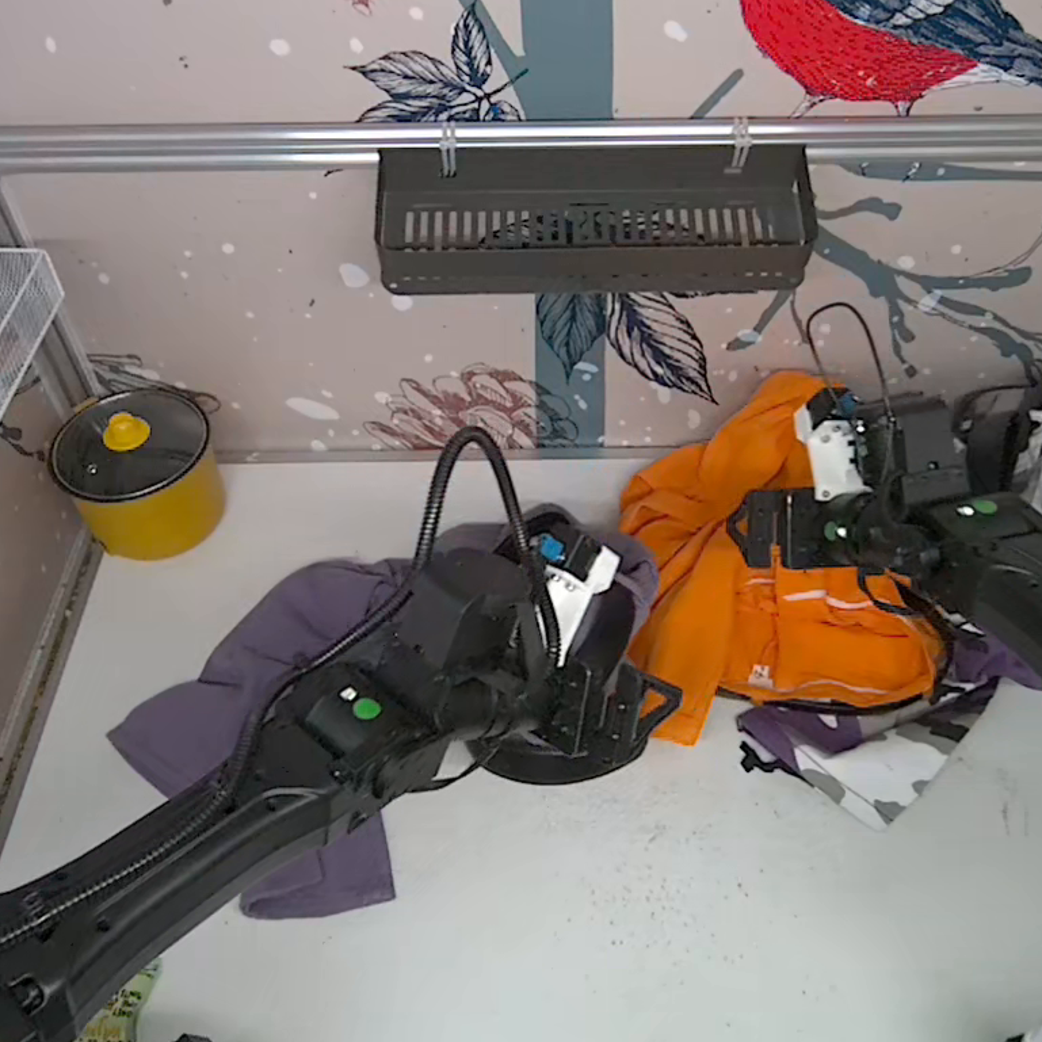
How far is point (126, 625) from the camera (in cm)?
109.6
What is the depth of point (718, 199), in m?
0.962
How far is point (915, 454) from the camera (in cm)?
68.9
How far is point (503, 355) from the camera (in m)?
1.175
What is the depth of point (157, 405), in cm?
112.8
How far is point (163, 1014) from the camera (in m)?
0.819
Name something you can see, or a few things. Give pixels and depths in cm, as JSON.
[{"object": "black hanging basket", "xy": [458, 221], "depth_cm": 108.2}]
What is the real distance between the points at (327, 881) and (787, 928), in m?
0.410
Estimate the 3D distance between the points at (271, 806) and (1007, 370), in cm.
104.8
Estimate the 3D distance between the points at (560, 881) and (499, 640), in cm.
39.4
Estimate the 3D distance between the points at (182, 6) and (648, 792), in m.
0.839
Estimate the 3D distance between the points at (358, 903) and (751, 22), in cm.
86.9
